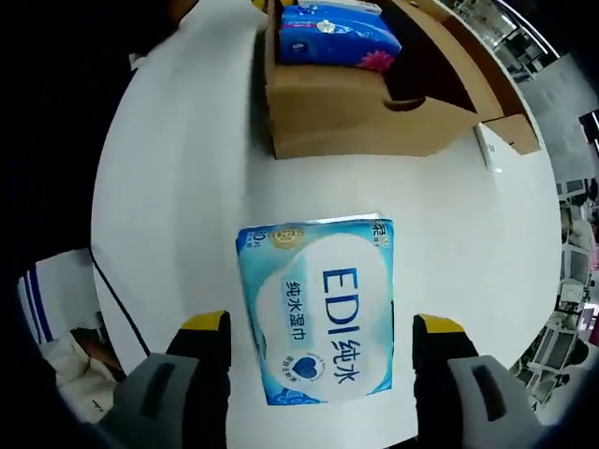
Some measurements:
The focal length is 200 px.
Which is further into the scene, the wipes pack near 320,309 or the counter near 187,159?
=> counter
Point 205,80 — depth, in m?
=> 0.166
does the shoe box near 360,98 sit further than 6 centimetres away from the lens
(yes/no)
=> Yes
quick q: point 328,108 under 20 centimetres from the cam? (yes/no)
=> Yes
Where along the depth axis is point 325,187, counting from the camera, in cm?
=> 16.9
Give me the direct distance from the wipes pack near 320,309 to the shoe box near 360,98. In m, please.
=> 0.112
